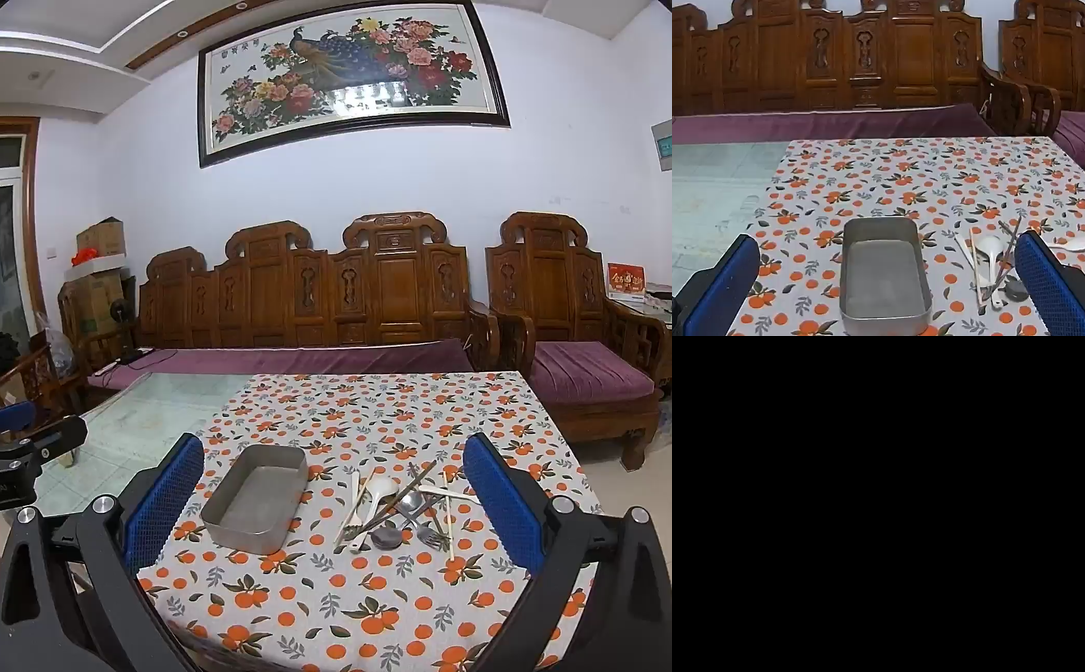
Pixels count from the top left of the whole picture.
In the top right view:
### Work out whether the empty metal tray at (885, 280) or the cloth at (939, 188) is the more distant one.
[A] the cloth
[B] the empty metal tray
A

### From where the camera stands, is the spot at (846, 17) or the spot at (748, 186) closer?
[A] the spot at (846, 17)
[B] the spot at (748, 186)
B

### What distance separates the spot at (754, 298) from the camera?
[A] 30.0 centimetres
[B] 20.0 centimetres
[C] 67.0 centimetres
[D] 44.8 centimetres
D

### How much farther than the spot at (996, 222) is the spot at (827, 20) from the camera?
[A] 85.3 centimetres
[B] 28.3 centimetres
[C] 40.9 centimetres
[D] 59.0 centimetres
A

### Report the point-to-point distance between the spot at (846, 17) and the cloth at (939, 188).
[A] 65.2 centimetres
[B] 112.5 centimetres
B

